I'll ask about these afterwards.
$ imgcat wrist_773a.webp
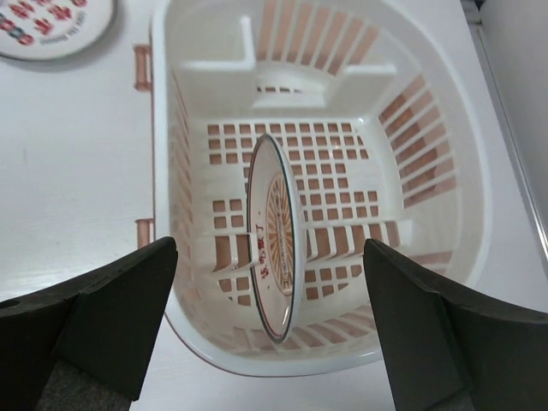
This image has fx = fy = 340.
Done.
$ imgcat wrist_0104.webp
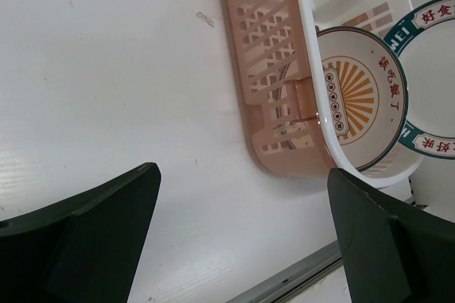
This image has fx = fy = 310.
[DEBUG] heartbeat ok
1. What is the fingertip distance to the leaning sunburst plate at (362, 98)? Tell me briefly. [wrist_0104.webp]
The leaning sunburst plate at (362, 98) is located 0.31m from the end effector's fingertips.
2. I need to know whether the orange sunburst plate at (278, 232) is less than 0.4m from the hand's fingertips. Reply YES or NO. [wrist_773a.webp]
YES
